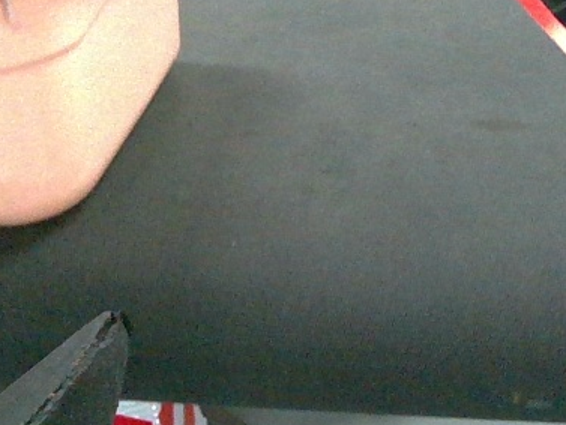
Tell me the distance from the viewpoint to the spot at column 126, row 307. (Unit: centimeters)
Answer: 30.5 centimeters
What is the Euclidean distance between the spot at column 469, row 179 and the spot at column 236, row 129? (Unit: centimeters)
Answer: 17.0 centimeters
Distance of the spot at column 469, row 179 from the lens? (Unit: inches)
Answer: 14.9 inches
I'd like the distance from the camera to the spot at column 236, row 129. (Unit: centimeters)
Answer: 44.2 centimeters
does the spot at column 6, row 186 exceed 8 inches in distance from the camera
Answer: yes
